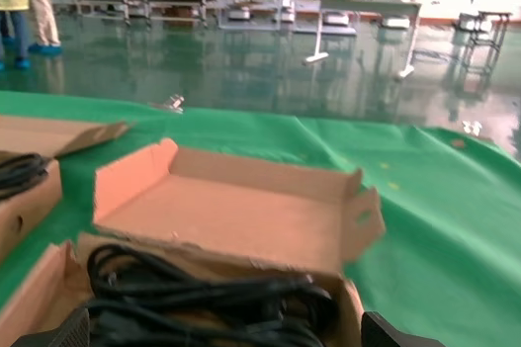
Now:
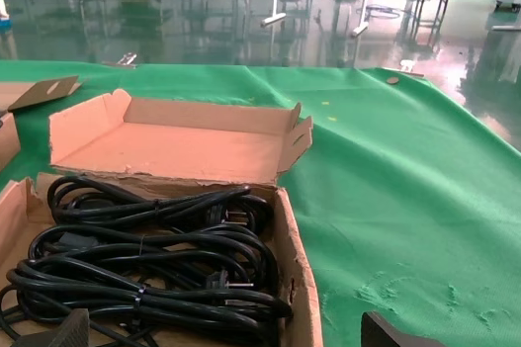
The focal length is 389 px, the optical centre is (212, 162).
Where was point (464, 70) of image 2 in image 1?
[516, 121]
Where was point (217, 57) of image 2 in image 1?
[257, 94]
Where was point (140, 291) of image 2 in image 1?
out of view
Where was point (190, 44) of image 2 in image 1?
[229, 79]
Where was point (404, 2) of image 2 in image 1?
[451, 47]
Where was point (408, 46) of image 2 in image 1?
[455, 93]
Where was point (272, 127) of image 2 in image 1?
[328, 192]
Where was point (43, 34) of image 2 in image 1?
[90, 61]
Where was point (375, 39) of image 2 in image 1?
[419, 83]
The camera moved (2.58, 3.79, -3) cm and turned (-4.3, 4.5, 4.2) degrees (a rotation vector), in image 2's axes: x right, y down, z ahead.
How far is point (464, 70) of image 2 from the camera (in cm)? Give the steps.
In image 1: (516, 121)
Lens distortion: too large to triangulate
Depth by eye ≈ 260.7 cm
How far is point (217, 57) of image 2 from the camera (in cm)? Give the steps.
In image 1: (257, 94)
Lens distortion: small
Without the rotation = (257, 94) rotated by (4.3, -4.5, -4.2) degrees = (221, 62)
Shift in y = 62 − 57 = 5 px, too small to triangulate
Depth by eye ≈ 293.3 cm
